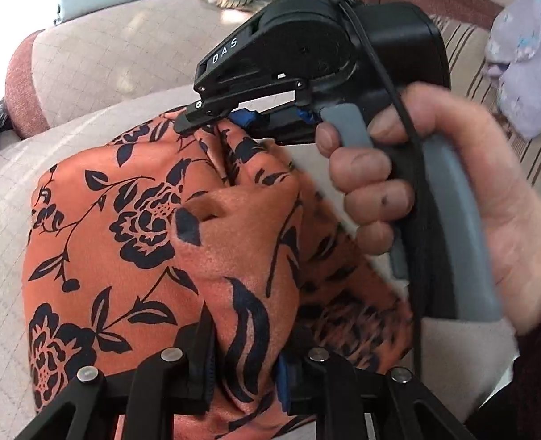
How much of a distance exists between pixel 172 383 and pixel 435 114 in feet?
0.46

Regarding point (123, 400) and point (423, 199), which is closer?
point (123, 400)

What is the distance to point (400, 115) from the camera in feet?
0.34

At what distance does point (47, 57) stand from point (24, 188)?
31.7 centimetres

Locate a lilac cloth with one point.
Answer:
(540, 58)

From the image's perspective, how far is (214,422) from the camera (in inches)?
3.15

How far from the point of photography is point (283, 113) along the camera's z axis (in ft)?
0.54

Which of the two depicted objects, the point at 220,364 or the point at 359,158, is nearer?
the point at 220,364

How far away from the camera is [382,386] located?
0.07 m

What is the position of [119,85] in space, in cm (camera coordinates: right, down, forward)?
(-30.1, -28.4, 45.7)

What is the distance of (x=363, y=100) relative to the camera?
0.13 m

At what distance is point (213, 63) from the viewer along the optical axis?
0.12 metres

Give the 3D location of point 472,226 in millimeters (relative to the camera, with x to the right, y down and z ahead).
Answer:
(91, 2, 98)

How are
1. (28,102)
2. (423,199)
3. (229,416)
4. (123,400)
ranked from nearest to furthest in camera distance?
(123,400)
(229,416)
(423,199)
(28,102)

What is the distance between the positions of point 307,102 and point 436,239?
0.10 m

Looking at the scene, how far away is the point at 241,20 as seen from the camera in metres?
0.51

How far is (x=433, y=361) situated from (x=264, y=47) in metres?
0.28

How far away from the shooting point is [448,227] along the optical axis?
0.11 meters
